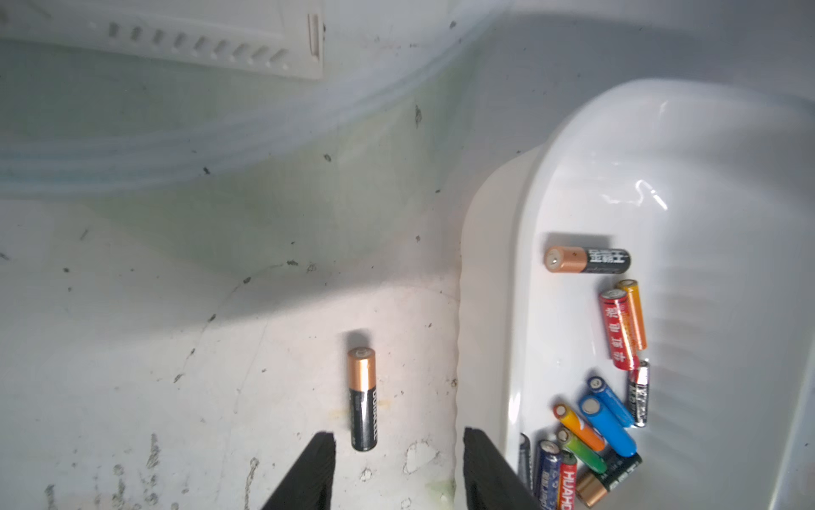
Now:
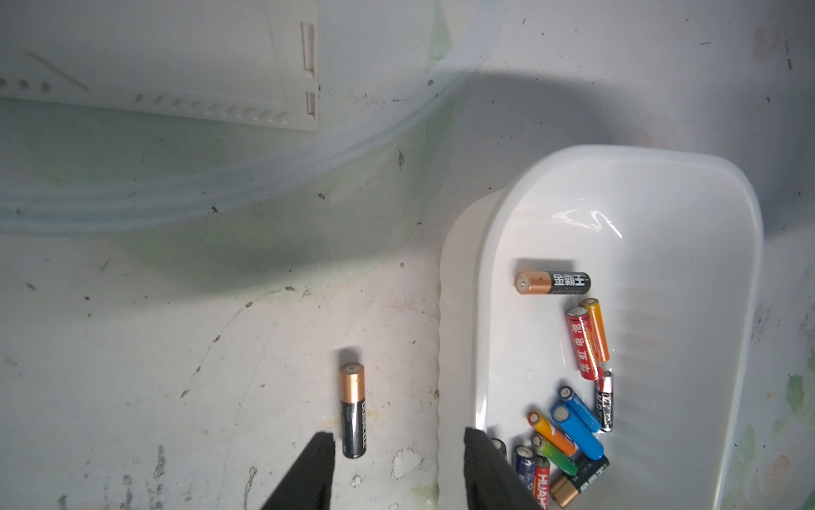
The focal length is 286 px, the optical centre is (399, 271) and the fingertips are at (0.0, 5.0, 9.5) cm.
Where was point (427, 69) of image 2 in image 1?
[449, 7]
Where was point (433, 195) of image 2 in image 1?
[453, 159]
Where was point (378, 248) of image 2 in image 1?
[391, 219]
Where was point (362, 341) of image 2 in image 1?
[373, 323]
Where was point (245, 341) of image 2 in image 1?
[244, 321]
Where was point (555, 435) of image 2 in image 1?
[583, 430]
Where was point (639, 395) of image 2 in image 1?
[679, 389]
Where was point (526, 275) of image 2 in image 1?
[558, 250]
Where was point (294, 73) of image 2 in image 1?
out of view
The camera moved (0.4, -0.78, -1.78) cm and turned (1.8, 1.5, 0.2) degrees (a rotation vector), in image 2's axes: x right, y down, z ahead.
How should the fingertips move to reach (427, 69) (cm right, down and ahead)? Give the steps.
Same point in image 1: (449, 7)
Lens distortion: small
Corrected for the turn = (449, 7) rotated by (-1.8, -1.5, -0.2) degrees = (439, 24)
Disparity in y = 24 - 69 = -45 px
Pixels from centre = 24 - 271 = -247 px
Depth = (focal length × move down - pixels from centre × move ahead) / disparity = (286 × (-0.78) - (-247) × (-1.78)) / (-45) = (-223.08 - 439.66) / (-45) = -662.74 / (-45) = 14.7 cm
Right of the camera ≈ 1.5 cm
Down from the camera ≈ -9.8 cm
From the fingertips = (right, down, depth) - fingertips = (1.5, -9.8, 14.7) - (0.0, 5.0, 9.5) = (1.5, -14.8, 5.2) cm
Between the fingers? no
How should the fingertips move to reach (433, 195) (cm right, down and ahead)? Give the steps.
Same point in image 1: (453, 159)
Lens distortion: small
Corrected for the turn = (453, 159) rotated by (-1.8, -1.5, -0.2) degrees = (444, 170)
Disparity in y = 170 - 195 = -25 px
Pixels from centre = 170 - 271 = -101 px
Depth = (focal length × move down - pixels from centre × move ahead) / disparity = (286 × (-0.78) - (-101) × (-1.78)) / (-25) = (-223.08 - 179.78) / (-25) = -402.86 / (-25) = 16.1 cm
Right of the camera ≈ 1.9 cm
Down from the camera ≈ -4.0 cm
From the fingertips = (right, down, depth) - fingertips = (1.9, -4.0, 16.1) - (0.0, 5.0, 9.5) = (1.9, -9.0, 6.6) cm
Between the fingers? no
